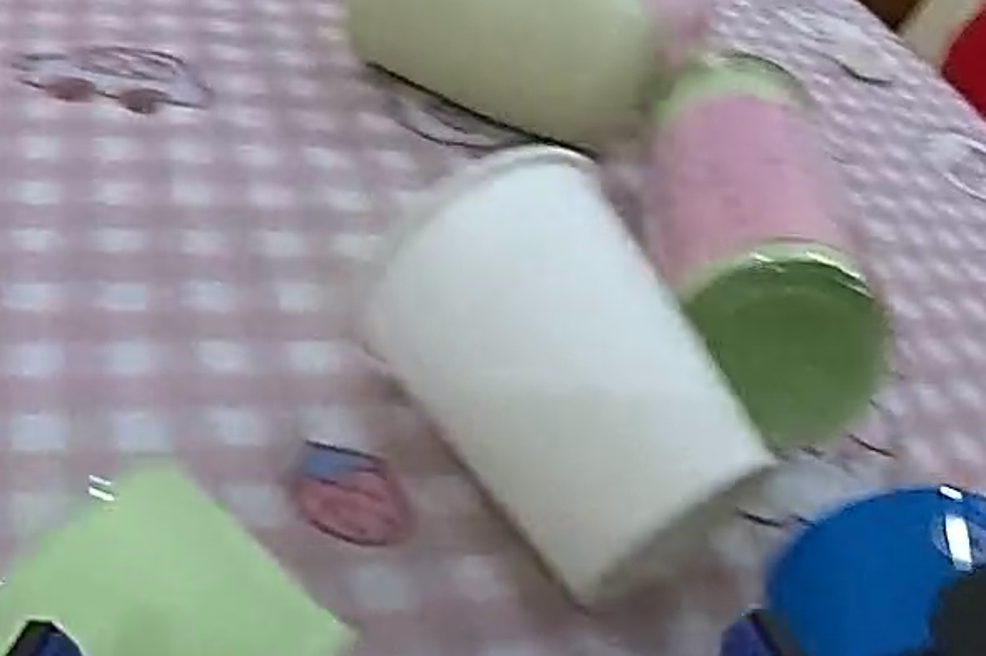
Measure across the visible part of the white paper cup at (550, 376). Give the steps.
True size ≈ 5.9 cm
Edges: (458, 455), (663, 282)
Size in the image = √((663 - 458)² + (455 - 282)²) = 268 px
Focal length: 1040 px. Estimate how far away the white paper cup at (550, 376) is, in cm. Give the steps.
Distance = focal length × true size / size in the image = 1040 × 5.9 / 268 = 22.9 cm
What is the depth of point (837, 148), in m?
0.458
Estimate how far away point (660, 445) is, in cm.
20.1
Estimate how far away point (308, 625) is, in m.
0.156
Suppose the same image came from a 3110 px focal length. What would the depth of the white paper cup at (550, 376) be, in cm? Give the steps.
Distance = focal length × true size / size in the image = 3110 × 5.9 / 268 = 68.5 cm
